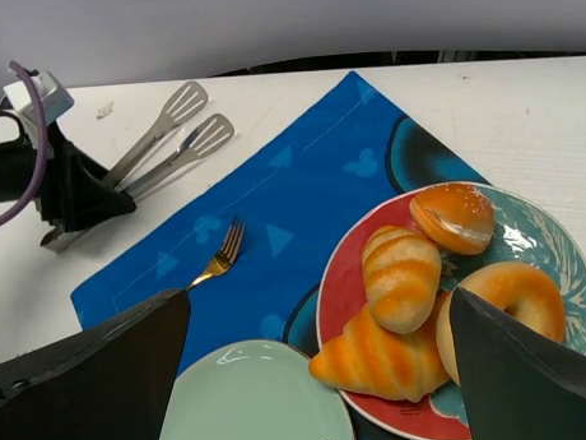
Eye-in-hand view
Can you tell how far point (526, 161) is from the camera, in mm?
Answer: It's roughly 438 millimeters from the lens.
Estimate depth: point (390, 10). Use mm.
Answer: The depth is 532 millimeters.
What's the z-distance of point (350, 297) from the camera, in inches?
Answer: Approximately 16.5 inches.
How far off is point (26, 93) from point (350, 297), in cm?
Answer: My estimate is 35.4 centimeters.
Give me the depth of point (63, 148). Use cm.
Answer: Roughly 52.8 centimeters.
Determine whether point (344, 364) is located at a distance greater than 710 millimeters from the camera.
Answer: nope
